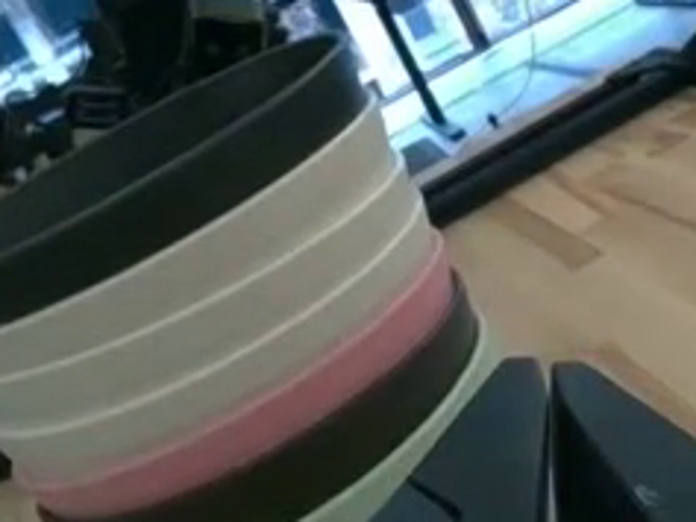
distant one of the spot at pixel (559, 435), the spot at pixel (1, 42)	the spot at pixel (1, 42)
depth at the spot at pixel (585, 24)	178.9 inches
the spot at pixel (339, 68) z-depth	9.8 inches
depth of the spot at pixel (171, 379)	9.3 inches
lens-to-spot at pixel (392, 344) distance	10.1 inches
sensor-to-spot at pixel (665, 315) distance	18.7 inches
